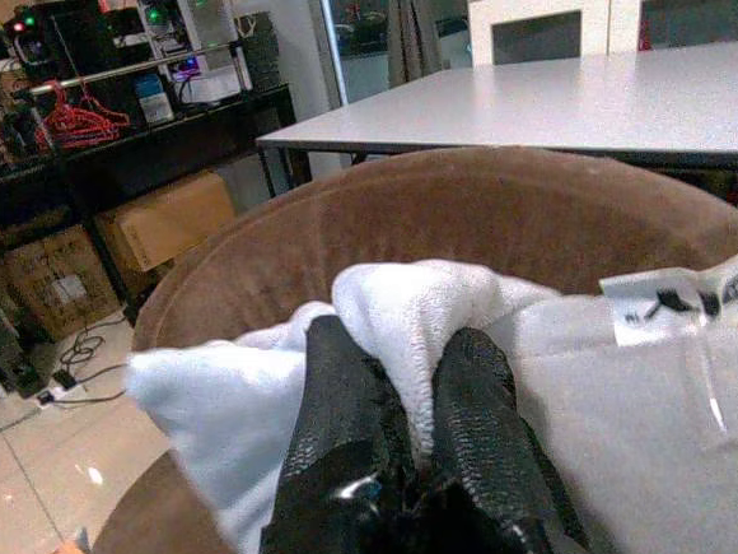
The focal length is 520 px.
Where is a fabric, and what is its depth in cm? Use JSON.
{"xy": [415, 57], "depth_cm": 166.3}
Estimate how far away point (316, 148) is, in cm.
93.9
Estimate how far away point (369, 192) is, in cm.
69.4
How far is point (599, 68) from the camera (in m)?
1.002
